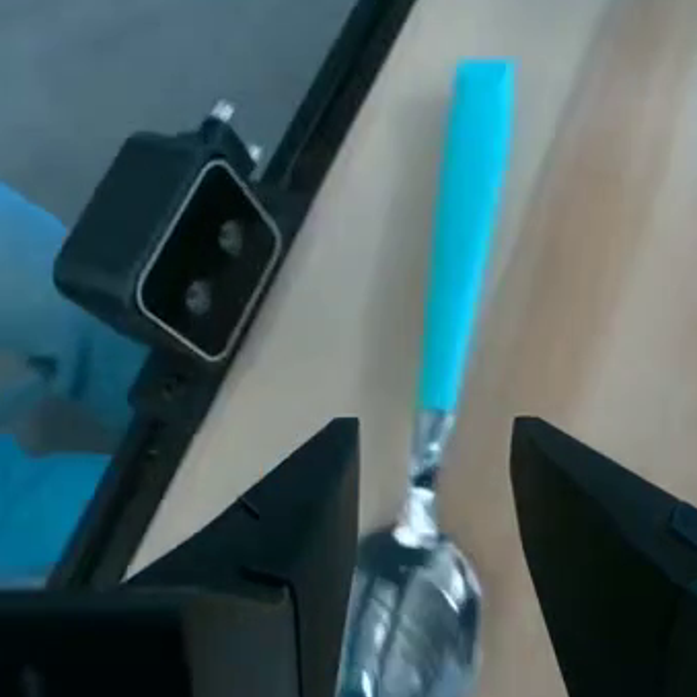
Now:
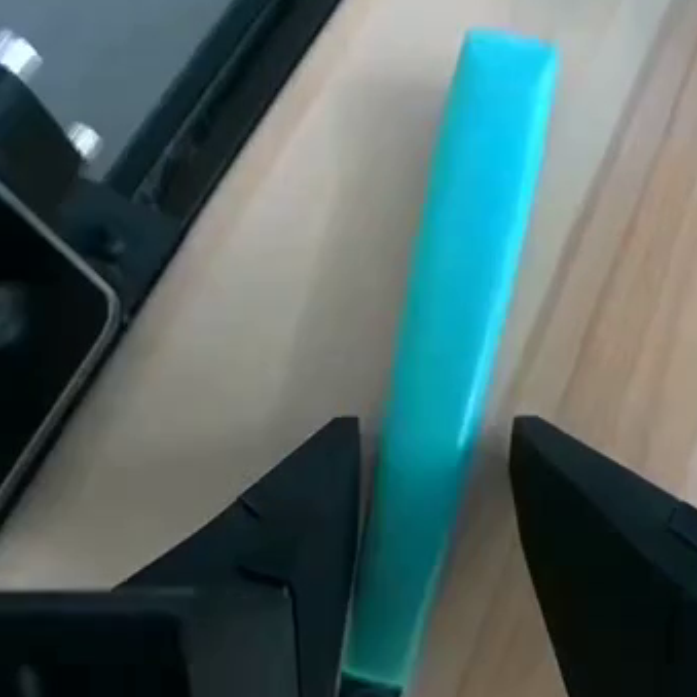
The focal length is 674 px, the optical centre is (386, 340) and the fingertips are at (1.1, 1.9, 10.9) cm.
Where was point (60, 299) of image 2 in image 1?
[255, 231]
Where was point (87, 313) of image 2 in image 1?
[265, 242]
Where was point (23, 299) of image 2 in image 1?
[240, 229]
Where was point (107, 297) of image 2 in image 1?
[275, 234]
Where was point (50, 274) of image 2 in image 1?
[251, 219]
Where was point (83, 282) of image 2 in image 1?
[264, 226]
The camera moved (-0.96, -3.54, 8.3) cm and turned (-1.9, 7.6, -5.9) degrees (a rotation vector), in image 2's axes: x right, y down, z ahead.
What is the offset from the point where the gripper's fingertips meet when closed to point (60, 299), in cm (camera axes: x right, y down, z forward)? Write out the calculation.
In image 1: (255, 231)
Lens distortion: small
Without the rotation = (255, 231) rotated by (1.9, -7.6, 5.9) degrees = (172, 186)
Parallax in y = 186 - 299 = -113 px
Pixels from centre = 186 - 340 = -154 px
Depth = (focal length * move down - pixels from centre * move ahead) / parallax = (674 * (-3.54) - (-154) * 8.3) / (-113) = (-2385.96 - (-1278.2)) / (-113) = -1107.76 / (-113) = 9.8 cm
Right of the camera = (x - centre x) * depth / focal length = (60 - 386) * 9.8 / 674 = -4.7 cm
Down from the camera = (y - centre y) * depth / focal length = (299 - 340) * 9.8 / 674 = -0.6 cm
From the fingertips = (right, down, depth) - fingertips = (-4.7, -0.6, 9.8) - (1.1, 1.9, 10.9) = (-5.8, -2.5, -1.1) cm
Between the fingers? no
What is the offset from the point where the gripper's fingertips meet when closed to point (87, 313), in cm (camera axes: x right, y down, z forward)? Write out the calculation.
In image 1: (265, 242)
Lens distortion: small
Without the rotation = (265, 242) rotated by (1.9, -7.6, 5.9) degrees = (182, 198)
Parallax in y = 198 - 313 = -115 px
Pixels from centre = 198 - 340 = -142 px
Depth = (focal length * move down - pixels from centre * move ahead) / parallax = (674 * (-3.54) - (-142) * 8.3) / (-115) = (-2385.96 - (-1178.6)) / (-115) = -1207.36 / (-115) = 10.5 cm
Right of the camera = (x - centre x) * depth / focal length = (87 - 386) * 10.5 / 674 = -4.7 cm
Down from the camera = (y - centre y) * depth / focal length = (313 - 340) * 10.5 / 674 = -0.4 cm
From the fingertips = (right, down, depth) - fingertips = (-4.7, -0.4, 10.5) - (1.1, 1.9, 10.9) = (-5.8, -2.3, -0.4) cm
Between the fingers? no
